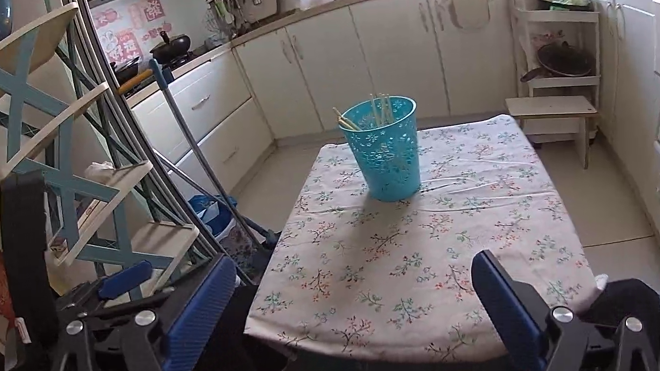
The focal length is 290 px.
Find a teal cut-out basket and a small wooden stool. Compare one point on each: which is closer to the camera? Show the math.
Teal cut-out basket: at (384, 151), depth ≈ 46.7 cm
Small wooden stool: at (550, 107), depth ≈ 93.4 cm
Compare the depths: 46.7 < 93.4
Closer to the camera: teal cut-out basket
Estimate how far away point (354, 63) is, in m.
1.429
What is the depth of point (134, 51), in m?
1.344
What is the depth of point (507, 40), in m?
1.117
